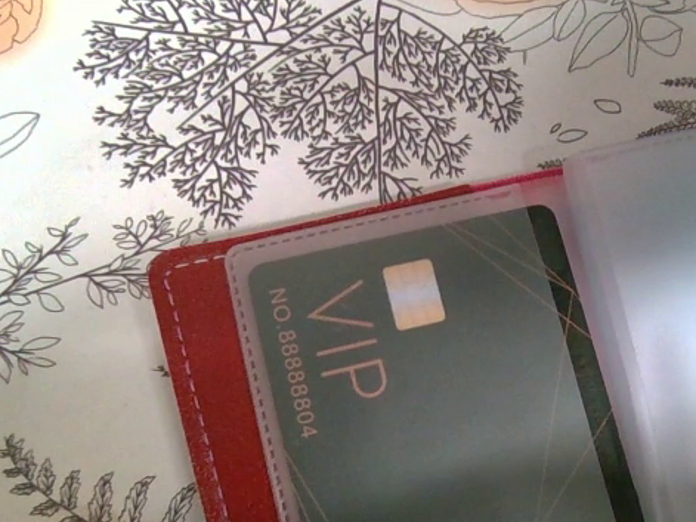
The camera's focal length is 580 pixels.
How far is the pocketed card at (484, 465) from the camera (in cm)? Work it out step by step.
Physical span ≈ 5.7 cm
Edges: (279, 511), (617, 437)
Span in the image = √((617 - 279)² + (511 - 437)²) = 346 px
Depth = focal length · physical span / span in the image = 580 · 5.7 / 346 = 9.6 cm
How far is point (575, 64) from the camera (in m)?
0.116
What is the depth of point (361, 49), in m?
0.114
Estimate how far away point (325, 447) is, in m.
0.093
